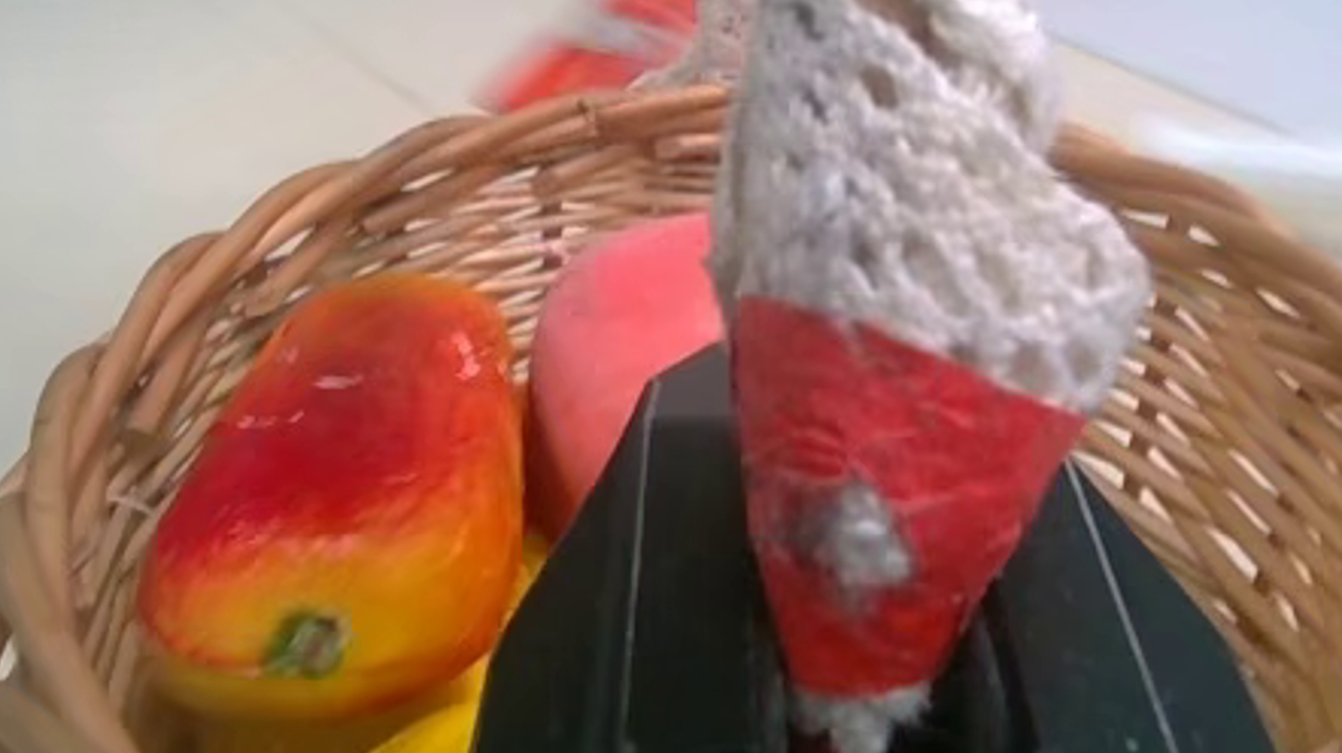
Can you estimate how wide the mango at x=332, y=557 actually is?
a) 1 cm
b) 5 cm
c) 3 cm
b
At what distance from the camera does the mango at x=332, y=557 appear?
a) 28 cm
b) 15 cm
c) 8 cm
b
